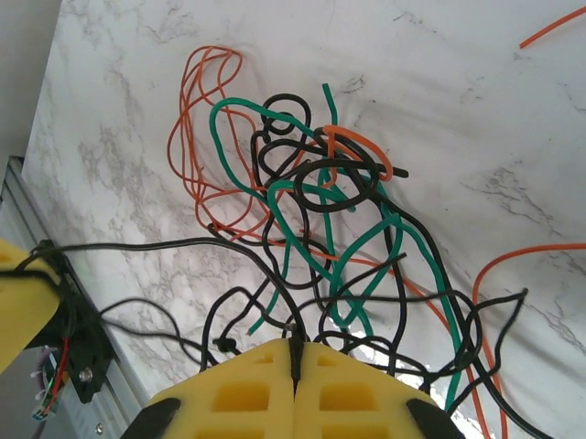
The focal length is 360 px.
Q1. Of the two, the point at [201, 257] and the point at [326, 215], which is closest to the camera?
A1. The point at [326, 215]

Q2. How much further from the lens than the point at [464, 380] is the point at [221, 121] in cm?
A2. Approximately 10.1 cm

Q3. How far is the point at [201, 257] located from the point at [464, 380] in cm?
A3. Approximately 17.7 cm

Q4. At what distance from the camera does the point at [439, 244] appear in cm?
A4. Approximately 15.6 cm

